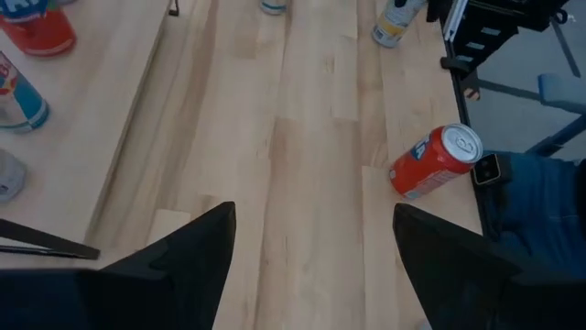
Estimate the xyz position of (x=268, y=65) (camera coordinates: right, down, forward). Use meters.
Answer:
(-0.044, -0.172, 0.497)

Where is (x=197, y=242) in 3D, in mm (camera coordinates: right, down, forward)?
(-24, 18, 71)

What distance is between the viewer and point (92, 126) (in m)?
0.342

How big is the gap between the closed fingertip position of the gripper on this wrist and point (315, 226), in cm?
29.8

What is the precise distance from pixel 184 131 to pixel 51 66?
0.171 metres

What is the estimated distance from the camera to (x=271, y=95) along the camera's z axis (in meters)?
0.473

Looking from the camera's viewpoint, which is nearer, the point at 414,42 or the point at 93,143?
the point at 93,143

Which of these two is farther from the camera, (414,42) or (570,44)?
(570,44)

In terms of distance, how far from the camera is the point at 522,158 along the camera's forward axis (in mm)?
665

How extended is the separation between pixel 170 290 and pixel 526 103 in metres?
2.440

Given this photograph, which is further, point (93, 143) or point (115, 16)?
point (115, 16)

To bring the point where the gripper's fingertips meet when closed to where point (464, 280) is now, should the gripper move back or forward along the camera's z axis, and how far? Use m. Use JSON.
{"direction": "back", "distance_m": 0.038}

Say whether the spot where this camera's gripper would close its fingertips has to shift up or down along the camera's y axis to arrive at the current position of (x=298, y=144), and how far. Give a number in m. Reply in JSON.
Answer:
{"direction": "up", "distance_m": 0.054}

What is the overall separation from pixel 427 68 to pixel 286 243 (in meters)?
0.445

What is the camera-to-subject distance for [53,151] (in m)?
0.321

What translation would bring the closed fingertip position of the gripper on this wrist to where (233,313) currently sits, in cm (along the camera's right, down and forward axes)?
(-8.0, 14.7, 22.9)

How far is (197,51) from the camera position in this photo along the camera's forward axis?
0.476 meters

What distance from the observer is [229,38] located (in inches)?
19.75

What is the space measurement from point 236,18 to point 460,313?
561 millimetres

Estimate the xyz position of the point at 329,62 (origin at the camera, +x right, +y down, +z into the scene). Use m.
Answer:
(0.061, -0.188, 0.529)

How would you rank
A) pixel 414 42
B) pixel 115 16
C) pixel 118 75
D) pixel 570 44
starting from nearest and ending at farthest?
pixel 118 75 < pixel 115 16 < pixel 414 42 < pixel 570 44

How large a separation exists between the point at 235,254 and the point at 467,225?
35.1 centimetres

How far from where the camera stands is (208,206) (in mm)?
381

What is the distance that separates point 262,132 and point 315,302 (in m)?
0.244

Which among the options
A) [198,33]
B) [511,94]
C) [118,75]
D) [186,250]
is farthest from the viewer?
[511,94]

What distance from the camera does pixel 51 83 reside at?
13.86 inches

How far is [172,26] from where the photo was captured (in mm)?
487
